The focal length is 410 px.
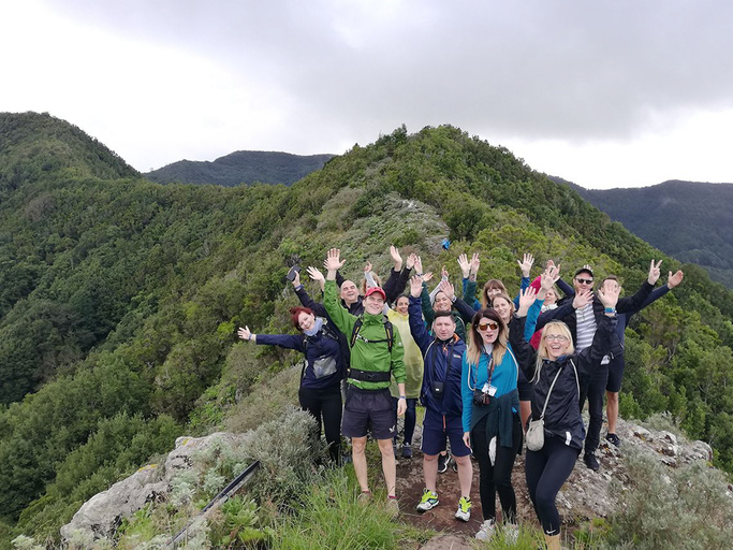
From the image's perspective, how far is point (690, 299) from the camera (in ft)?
104

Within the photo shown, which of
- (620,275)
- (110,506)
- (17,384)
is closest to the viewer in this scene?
(110,506)

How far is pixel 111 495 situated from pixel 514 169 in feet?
125

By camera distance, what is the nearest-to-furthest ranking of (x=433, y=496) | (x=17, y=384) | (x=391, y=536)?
1. (x=391, y=536)
2. (x=433, y=496)
3. (x=17, y=384)

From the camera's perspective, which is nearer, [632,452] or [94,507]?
[632,452]

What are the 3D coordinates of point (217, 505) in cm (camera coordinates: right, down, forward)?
(-130, 201, 357)

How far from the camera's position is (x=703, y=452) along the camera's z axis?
6468 millimetres

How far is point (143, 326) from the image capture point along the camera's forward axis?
46.1 metres

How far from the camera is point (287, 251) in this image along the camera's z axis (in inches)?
852

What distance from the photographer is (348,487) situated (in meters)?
4.05

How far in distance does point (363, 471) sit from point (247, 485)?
114 centimetres

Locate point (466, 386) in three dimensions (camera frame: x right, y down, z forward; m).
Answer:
(0.87, 0.97, 3.61)

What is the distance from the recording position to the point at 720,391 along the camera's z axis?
81.8 ft

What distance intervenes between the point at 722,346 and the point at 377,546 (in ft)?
111

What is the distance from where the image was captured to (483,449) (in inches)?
140

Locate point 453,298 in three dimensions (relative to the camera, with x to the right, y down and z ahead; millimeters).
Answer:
(981, 259, 4652)

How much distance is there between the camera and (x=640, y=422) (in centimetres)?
705

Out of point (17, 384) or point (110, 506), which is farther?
point (17, 384)

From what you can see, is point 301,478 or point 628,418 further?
point 628,418

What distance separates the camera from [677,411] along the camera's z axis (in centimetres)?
1839

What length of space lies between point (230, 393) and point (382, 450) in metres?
12.1

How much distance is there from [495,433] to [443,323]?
40.7 inches

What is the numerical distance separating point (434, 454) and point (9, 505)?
3528 centimetres
